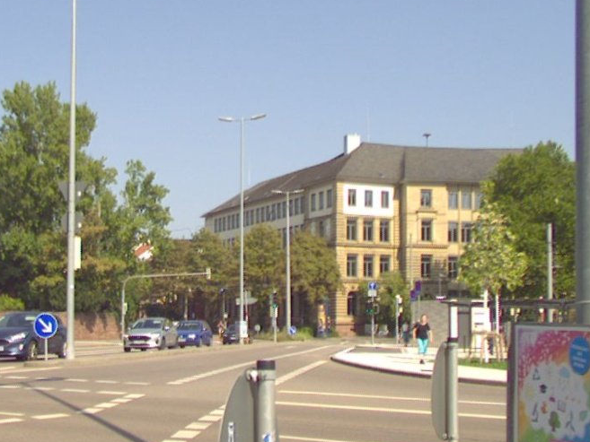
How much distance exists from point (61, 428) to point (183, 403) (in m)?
3.26

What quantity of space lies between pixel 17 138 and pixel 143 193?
1216cm

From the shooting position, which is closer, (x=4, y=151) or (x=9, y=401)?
(x=9, y=401)

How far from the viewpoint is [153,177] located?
3025 inches

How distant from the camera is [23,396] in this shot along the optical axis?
13.9m

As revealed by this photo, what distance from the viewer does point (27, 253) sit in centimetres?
7615

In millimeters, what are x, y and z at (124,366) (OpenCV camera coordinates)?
(-4507, 3740, 23228)

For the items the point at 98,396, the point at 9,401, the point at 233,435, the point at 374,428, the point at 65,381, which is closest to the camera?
the point at 233,435

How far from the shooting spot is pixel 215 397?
14.4 meters

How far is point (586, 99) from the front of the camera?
3.99m

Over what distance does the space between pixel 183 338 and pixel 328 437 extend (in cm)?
3511

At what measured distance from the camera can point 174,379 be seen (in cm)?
1844

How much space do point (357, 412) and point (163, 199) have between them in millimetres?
67210

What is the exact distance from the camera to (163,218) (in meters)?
77.2

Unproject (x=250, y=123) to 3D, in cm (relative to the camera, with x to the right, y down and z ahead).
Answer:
(-252, -516, 4991)

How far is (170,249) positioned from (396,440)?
65.6m

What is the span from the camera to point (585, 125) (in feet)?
13.0

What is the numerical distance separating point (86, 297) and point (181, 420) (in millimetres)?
62227

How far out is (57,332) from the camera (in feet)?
69.6

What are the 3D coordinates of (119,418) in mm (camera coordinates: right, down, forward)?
(-2275, 2513, 11442)

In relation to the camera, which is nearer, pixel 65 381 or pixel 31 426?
pixel 31 426

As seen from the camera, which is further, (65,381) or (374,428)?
(65,381)

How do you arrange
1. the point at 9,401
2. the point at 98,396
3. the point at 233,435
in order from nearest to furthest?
the point at 233,435
the point at 9,401
the point at 98,396
